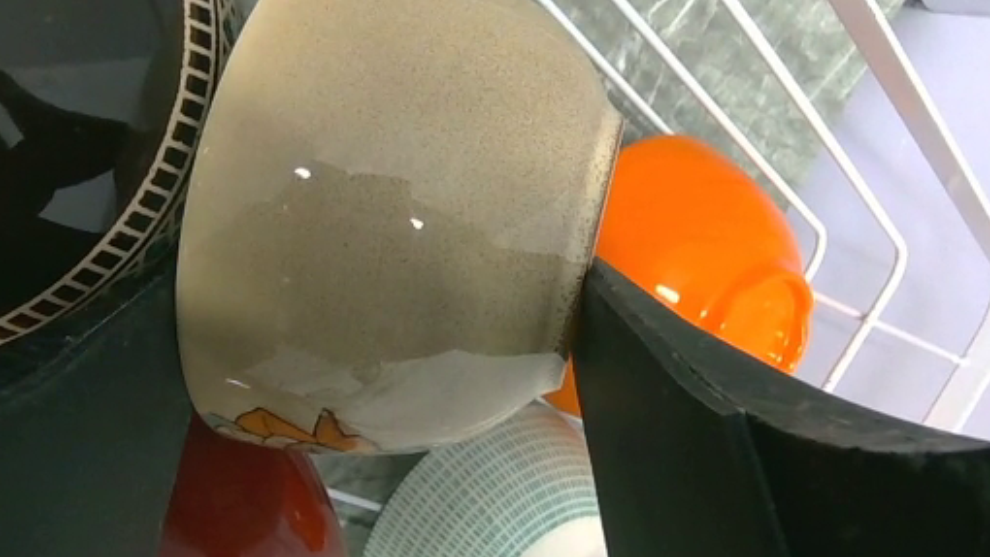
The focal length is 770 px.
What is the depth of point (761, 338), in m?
0.257
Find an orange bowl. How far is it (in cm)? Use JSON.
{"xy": [693, 231], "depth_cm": 24.8}
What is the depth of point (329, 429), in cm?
12.4
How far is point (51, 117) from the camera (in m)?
0.102
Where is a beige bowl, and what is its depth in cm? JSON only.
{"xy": [404, 163], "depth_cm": 11.2}
